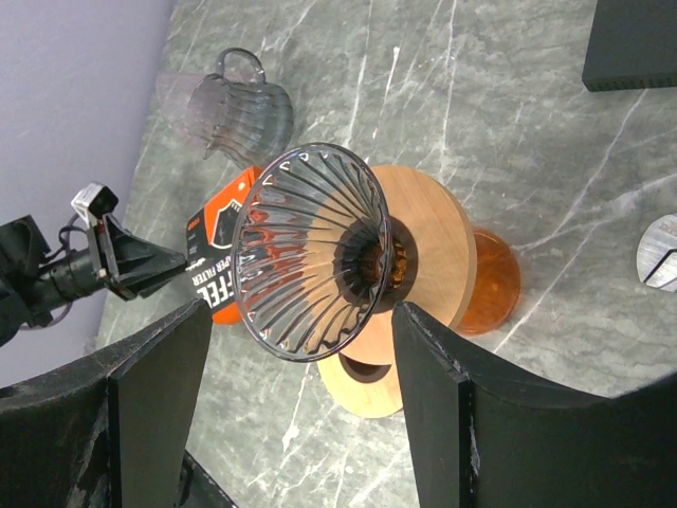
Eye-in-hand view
> What distance separates point x=518, y=293 from the camera, in cm?
36.0 cm.
> Is point x=190, y=467 in front of point x=302, y=187, as seen from the camera? Write 1 for yes and 0 for no.
0
> Give me the range from the camera to point x=329, y=398. Answer in cm.
47.0 cm.
> Using depth, how far is point x=415, y=26 from point x=329, y=398, in cm?
37.9 cm.
> How much distance separates the camera from point x=418, y=146, in cm?
43.3 cm.
> How much extra depth does point x=219, y=375 have over point x=415, y=26, in cm?
13.9 cm.
